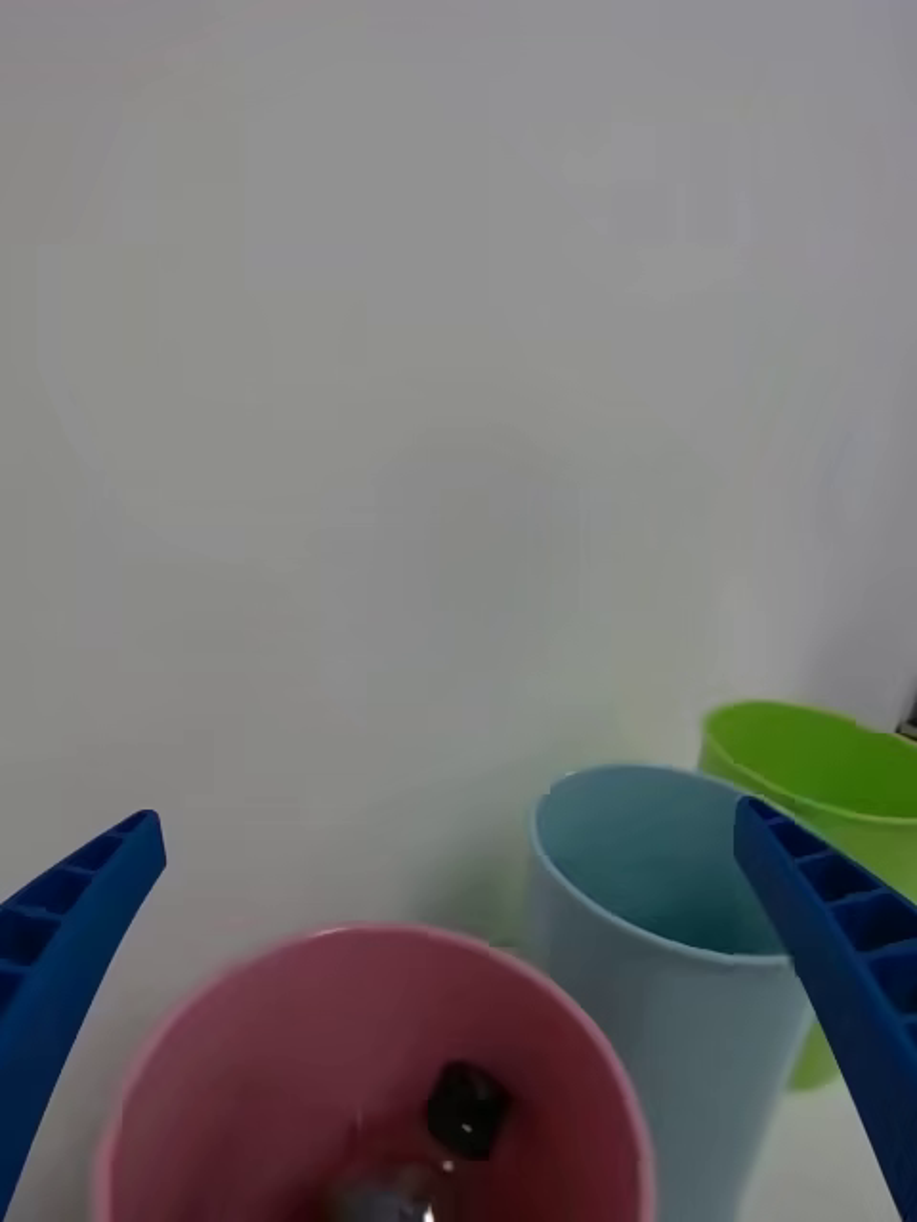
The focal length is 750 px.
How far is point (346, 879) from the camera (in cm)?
42.5
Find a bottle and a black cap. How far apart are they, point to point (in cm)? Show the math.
Bottle: at (409, 1169), depth ≈ 31.9 cm
Black cap: at (463, 1110), depth ≈ 29.5 cm
Gap across the image ≈ 4.7 cm
Depth gap = 31.9 − 29.5 = 2.4 cm
Total distance = √(gap across the image² + depth gap²) = √(4.7² + 2.4²) = 5.3 cm
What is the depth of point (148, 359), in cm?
27.9
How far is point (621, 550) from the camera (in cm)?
50.5
